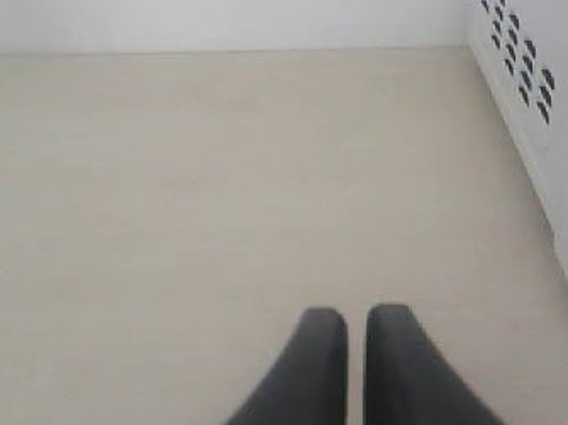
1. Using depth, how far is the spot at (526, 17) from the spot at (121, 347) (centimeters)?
27.9 cm
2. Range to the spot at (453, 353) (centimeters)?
38.4 cm
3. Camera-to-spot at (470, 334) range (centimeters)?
39.3 cm
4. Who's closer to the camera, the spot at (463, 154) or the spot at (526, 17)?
The spot at (526, 17)
